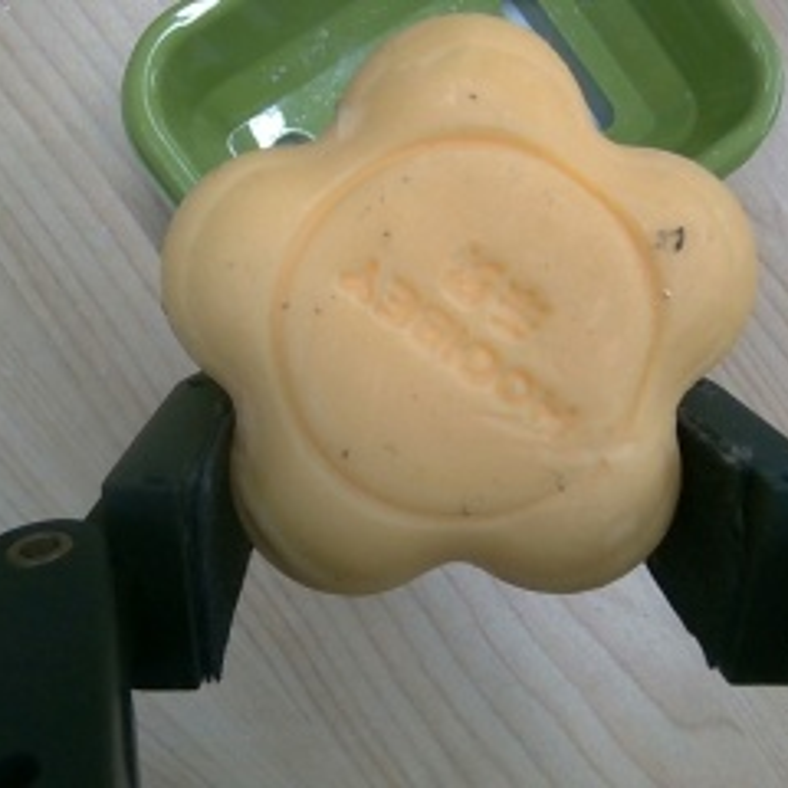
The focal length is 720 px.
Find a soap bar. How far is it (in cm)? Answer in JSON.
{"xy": [461, 274], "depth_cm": 6.7}
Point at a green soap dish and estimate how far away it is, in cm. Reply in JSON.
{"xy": [244, 64], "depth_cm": 15.4}
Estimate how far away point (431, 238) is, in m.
0.067
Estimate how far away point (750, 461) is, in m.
0.072
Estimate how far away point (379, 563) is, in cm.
7.2
